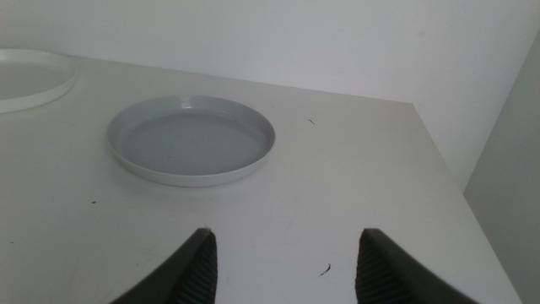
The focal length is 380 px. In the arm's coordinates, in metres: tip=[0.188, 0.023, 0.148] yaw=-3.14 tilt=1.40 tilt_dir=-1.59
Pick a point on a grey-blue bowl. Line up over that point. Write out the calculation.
Grey-blue bowl: pixel (191, 138)
Going straight down, the gripper lands: below the picture
Offset right in the picture ≈ -0.086 m
Offset up in the picture ≈ 0.308 m
Picture right, in the arm's axes = (cos(yaw), sin(yaw)) = (cos(-3.14), sin(-3.14)) = (-1.000, -0.002)
Picture up, in the arm's axes = (-sin(yaw), cos(yaw)) = (0.002, -1.000)
Move = offset right * picture right + offset up * picture up = -0.086 * (-1.000, -0.002) + 0.308 * (0.002, -1.000) = (0.087, -0.308) m
Target = tip + move = (0.188, 0.023) + (0.087, -0.308) = (0.275, -0.285) m
Length of the move = sqrt(0.087^2 + (-0.308)^2) = 0.320 m
Lined up already (within 0.02 m)? 0.320 >= 0.02, so no
